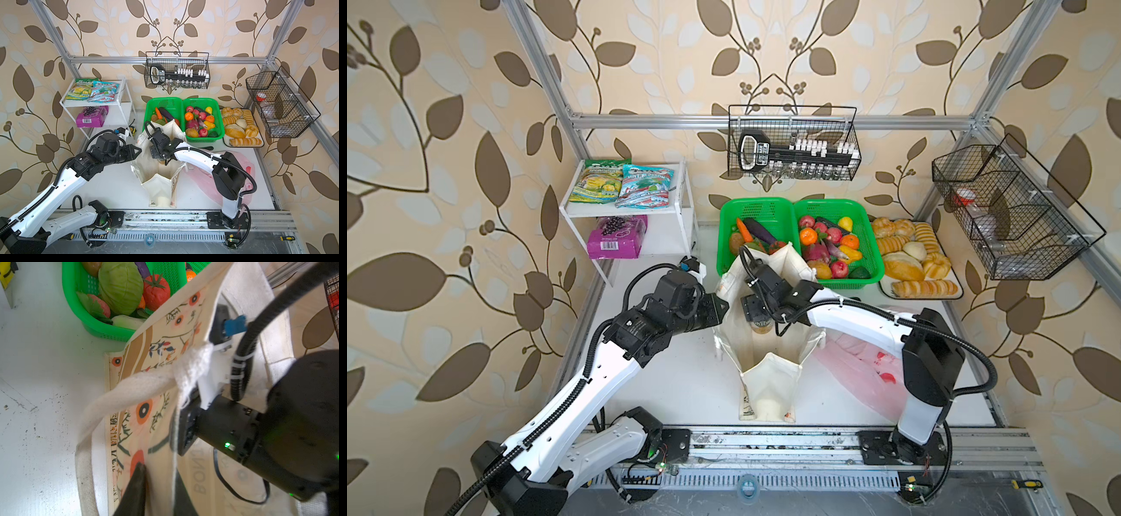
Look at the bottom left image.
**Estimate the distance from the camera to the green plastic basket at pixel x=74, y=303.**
206mm from the camera.

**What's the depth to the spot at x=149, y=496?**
72mm.

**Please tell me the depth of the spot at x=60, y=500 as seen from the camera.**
The depth is 229mm.

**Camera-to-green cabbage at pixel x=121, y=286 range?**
I'd say 266mm.

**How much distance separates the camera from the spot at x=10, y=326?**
The camera is 221mm from the spot at x=10, y=326.

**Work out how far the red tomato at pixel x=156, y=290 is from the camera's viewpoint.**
The camera is 345mm from the red tomato at pixel x=156, y=290.

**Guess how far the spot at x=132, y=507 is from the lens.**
I'd say 59mm.

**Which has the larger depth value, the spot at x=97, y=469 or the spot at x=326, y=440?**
The spot at x=97, y=469, it's more distant.

